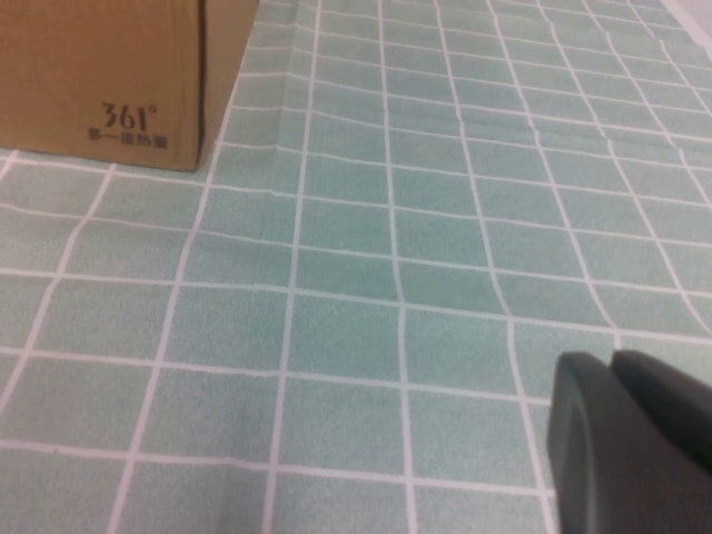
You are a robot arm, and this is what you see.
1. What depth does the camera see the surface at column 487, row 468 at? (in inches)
9.9
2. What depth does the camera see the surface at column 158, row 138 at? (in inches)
12.9
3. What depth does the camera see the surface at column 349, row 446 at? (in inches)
9.8
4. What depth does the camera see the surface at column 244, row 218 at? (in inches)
13.1
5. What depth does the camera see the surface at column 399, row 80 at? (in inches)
18.1
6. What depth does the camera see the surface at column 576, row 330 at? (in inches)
12.2
